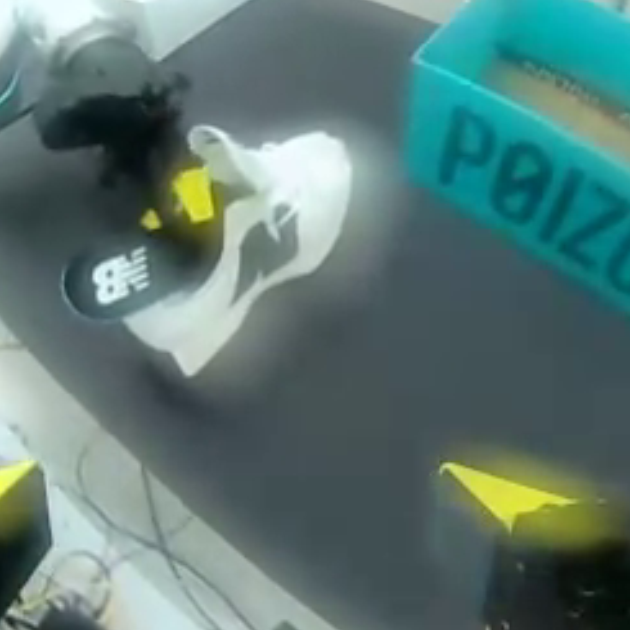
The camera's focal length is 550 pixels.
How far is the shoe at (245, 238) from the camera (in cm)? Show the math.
Physical span: about 22.6 cm
Opposite edges: (199, 372), (279, 144)
Apparent span = sqrt((279 - 199)^2 + (372 - 144)^2) = 242 px
Distance = focal length * physical span / apparent span = 550 * 22.6 / 242 = 51.4 cm
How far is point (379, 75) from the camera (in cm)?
67.0
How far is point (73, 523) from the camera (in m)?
1.031
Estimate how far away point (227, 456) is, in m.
0.440
